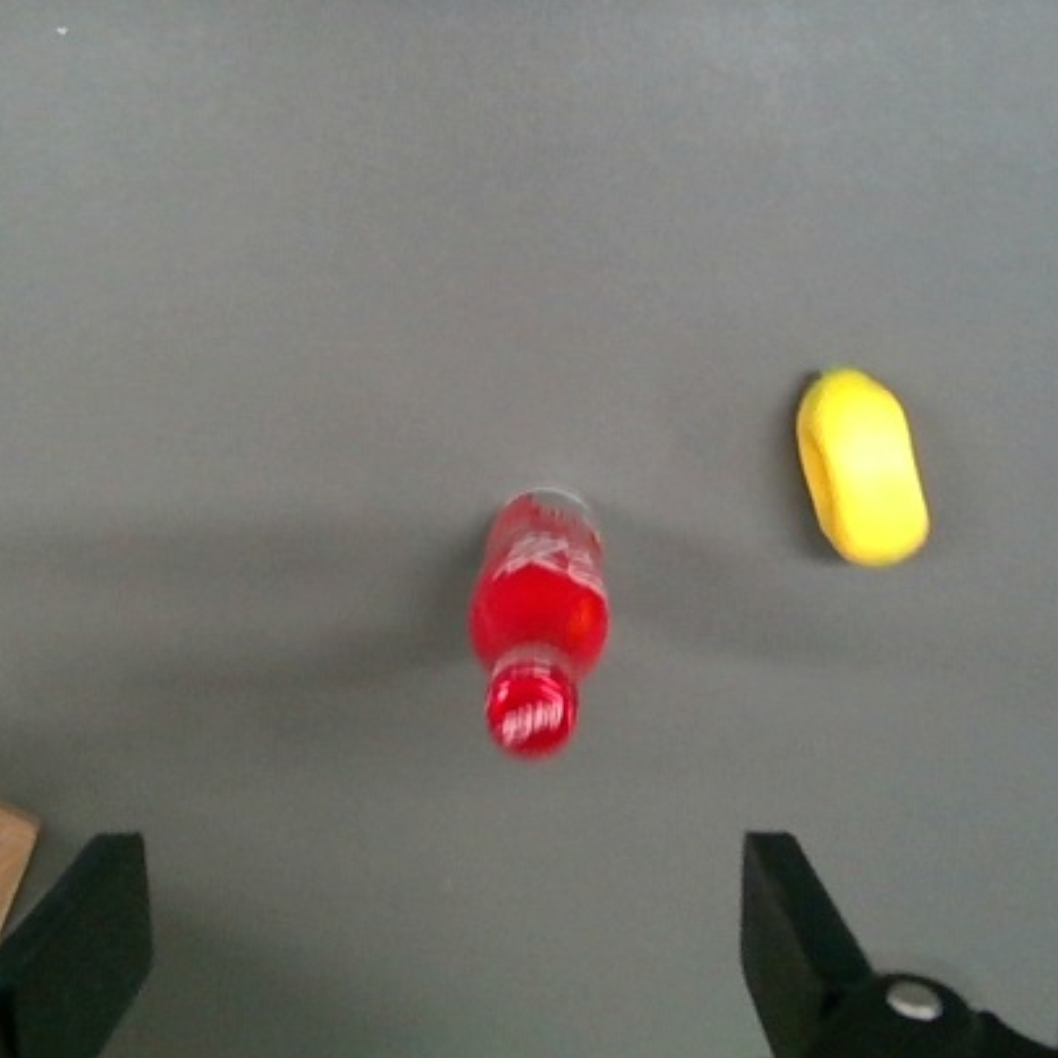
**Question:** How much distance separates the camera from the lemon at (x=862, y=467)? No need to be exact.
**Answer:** about 40 cm

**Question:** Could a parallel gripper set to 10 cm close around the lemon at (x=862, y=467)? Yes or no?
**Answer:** yes

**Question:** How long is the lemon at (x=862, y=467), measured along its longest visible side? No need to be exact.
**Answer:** about 8 cm

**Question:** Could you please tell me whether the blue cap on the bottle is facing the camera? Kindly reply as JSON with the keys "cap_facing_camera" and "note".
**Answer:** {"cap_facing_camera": true, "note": "The bottle's cap is red, not blue."}

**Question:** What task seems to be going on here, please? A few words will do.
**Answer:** Robot gripper approaching tabletop objects, perhaps to grasp one

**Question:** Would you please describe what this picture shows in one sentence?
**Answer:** A red bottle stands on a plain grey surface with a yellow, rounded, elongated object to its right, while two dark gripper fingers and the corner of a light brown object show near the bottom edge.

